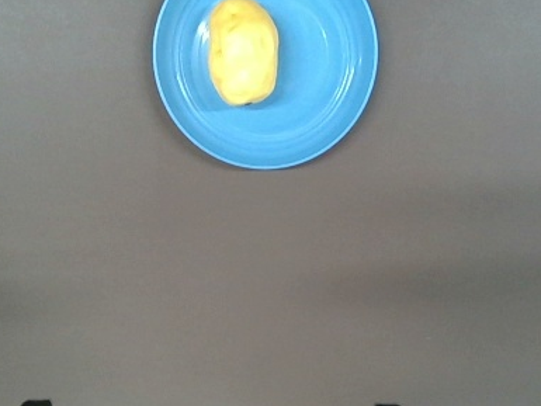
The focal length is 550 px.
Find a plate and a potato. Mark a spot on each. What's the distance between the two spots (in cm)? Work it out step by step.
Plate: at (316, 4), depth ~ 48.7 cm
Potato: at (242, 27), depth ~ 45.1 cm
Difference in the image plane ~ 7.4 cm
Depth difference = 48.7 - 45.1 = 3.6 cm
Total distance = sqrt(difference in the image plane**2 + depth difference**2) = sqrt(7.4**2 + 3.6**2) = 8.2 cm
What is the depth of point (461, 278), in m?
0.558
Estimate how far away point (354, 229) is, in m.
0.545
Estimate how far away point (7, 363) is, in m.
0.580
